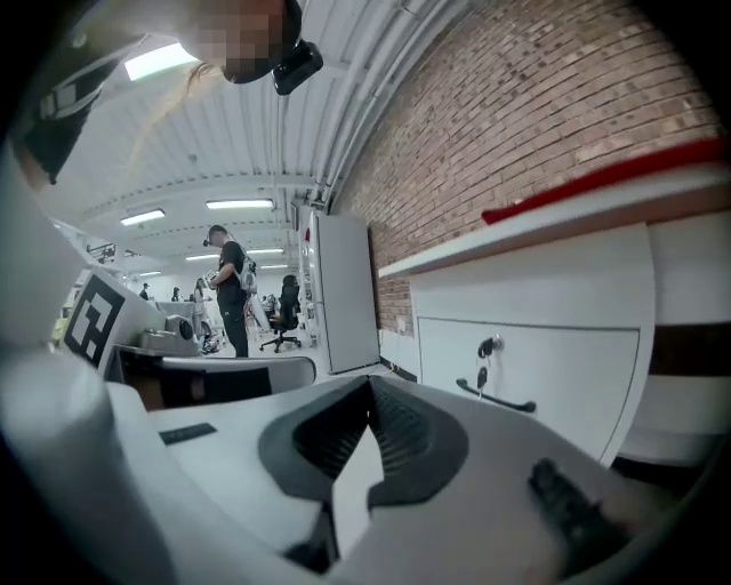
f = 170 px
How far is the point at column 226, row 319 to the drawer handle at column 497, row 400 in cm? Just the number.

192

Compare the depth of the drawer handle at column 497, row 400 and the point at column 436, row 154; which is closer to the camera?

drawer handle at column 497, row 400

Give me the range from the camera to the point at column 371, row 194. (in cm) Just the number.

168

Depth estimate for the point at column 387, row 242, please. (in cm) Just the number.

147

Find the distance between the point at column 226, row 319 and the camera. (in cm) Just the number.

135

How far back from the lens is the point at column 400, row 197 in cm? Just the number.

124

